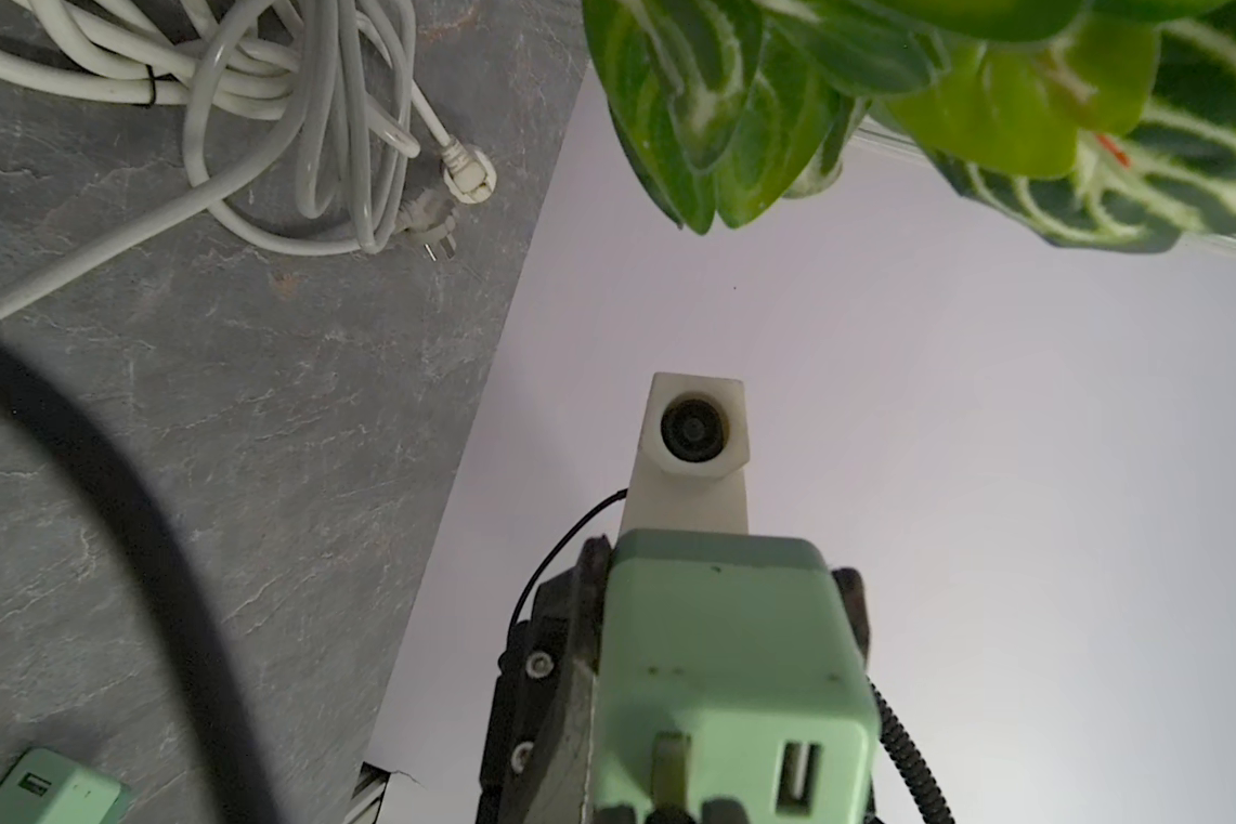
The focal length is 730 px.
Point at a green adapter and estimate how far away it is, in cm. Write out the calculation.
Pixel: (734, 700)
Opposite edges: (599, 677), (873, 698)
Apparent size = √((873 − 599)² + (698 − 677)²) = 275 px
Physical size ≈ 3.7 cm
Distance from the camera = focal length × physical size ÷ apparent size = 730 × 3.7 ÷ 275 = 9.8 cm
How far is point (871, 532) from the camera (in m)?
0.689
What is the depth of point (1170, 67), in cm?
9.8
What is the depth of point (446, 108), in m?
0.456
